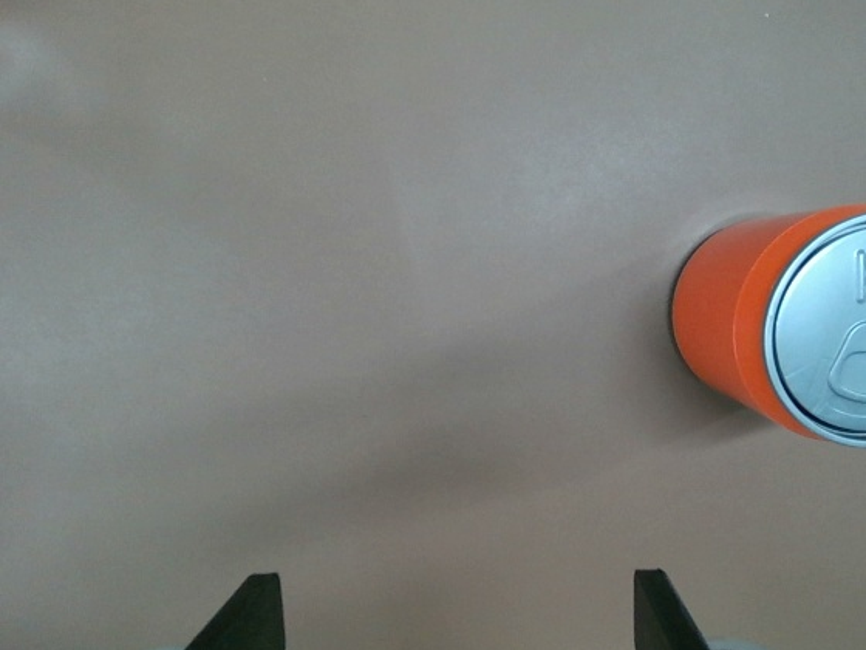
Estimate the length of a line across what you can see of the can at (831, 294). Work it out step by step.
Real size ≈ 16.5 cm
Edges: (831, 208), (831, 440)
Size in pixels = 440 − 208 = 232 px
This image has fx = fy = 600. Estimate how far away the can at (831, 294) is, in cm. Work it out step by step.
Depth = focal length × real size / size in pixels = 600 × 16.5 / 232 = 42.7 cm
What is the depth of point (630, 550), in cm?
65.6
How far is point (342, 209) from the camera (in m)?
0.597
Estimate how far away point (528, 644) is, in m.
0.677
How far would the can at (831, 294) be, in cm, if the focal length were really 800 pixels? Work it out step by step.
Depth = focal length × real size / size in pixels = 800 × 16.5 / 232 = 56.9 cm
